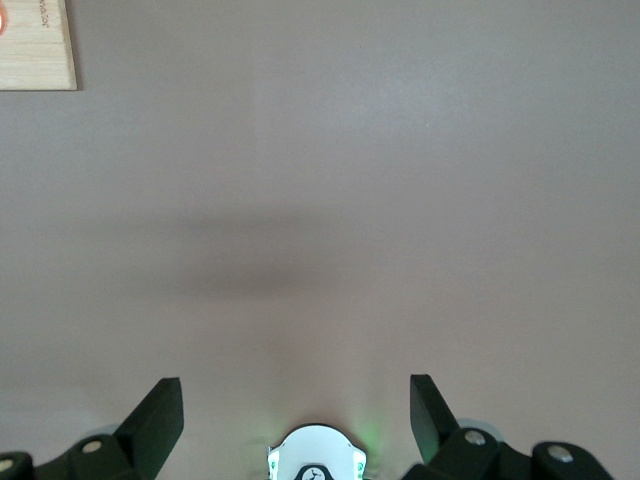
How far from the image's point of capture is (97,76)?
23.37 inches

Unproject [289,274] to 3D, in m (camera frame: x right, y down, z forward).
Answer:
(-0.057, 0.056, 0.664)

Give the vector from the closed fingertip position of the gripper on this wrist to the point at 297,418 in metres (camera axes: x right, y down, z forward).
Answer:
(-0.037, 0.278, 0.572)

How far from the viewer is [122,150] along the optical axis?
62.0 cm

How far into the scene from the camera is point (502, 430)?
728 mm

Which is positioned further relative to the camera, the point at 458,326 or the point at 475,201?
the point at 458,326

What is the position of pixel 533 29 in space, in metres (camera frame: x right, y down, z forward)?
(0.308, -0.310, 0.560)

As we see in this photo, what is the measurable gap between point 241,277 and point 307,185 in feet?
0.642

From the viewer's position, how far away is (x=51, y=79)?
0.594 metres

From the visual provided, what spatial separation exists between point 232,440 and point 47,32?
764mm

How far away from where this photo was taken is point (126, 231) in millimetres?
654

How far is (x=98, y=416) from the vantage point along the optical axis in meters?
0.749

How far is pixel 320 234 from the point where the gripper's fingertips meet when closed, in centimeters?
48.7

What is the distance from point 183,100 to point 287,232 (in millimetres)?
263

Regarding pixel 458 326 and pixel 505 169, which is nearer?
pixel 505 169

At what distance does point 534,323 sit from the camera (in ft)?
2.207

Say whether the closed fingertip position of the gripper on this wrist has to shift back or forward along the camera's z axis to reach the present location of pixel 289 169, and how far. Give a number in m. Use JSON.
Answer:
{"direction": "forward", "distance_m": 0.457}

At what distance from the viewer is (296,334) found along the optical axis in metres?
0.692

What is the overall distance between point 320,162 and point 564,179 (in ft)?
1.278

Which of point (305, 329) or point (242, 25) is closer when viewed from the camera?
point (242, 25)

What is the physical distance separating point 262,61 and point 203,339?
48.2 centimetres

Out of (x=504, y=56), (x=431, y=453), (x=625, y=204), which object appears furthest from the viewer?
(x=625, y=204)

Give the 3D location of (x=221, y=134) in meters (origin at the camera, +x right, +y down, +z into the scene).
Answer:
(-0.160, -0.169, 0.610)

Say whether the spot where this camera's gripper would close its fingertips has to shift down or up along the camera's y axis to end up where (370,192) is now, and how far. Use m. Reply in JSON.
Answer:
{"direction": "up", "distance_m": 0.139}

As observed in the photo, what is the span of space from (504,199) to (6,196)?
0.825 meters

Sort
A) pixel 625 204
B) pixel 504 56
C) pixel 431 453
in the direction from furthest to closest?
pixel 625 204, pixel 504 56, pixel 431 453

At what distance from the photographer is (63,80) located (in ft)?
1.948
